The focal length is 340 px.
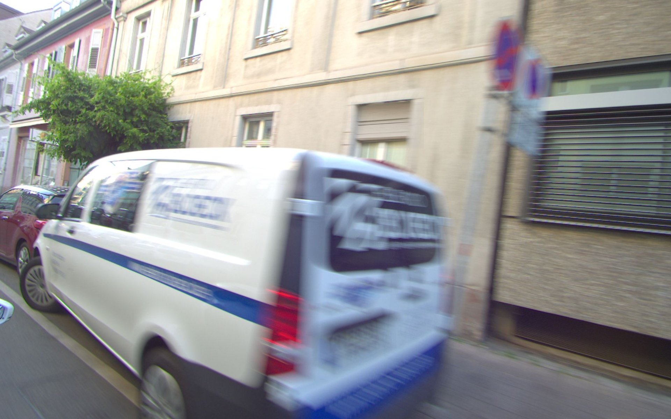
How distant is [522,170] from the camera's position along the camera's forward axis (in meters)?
4.68

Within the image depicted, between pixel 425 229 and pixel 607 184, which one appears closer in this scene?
pixel 425 229

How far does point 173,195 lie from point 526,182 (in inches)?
172

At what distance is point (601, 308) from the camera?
13.4 ft

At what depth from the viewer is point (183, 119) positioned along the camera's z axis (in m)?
9.49

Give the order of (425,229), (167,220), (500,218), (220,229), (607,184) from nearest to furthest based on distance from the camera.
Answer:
(220,229) → (167,220) → (425,229) → (607,184) → (500,218)

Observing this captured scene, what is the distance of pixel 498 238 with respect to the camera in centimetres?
498

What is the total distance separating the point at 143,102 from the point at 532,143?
855 cm

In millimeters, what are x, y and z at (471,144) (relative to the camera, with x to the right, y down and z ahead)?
(1996, -1056, 5103)

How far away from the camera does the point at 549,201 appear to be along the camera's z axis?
14.5ft

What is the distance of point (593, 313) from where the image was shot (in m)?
4.12

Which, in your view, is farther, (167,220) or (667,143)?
(667,143)

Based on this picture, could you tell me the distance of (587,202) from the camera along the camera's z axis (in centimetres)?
440

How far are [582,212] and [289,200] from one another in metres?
4.32

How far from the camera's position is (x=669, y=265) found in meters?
3.79

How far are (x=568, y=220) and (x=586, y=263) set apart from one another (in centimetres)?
53

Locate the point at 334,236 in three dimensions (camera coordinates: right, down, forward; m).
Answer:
(-0.01, 0.08, 1.65)

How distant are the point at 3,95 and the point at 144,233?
27466mm

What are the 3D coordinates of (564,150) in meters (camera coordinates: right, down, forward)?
(2.88, -0.83, 4.35)

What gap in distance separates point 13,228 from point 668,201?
9018 mm

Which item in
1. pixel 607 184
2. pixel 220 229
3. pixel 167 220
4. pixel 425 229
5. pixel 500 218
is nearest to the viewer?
pixel 220 229

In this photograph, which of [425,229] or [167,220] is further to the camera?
[425,229]

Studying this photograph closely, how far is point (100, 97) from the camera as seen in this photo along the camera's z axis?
26.3 ft
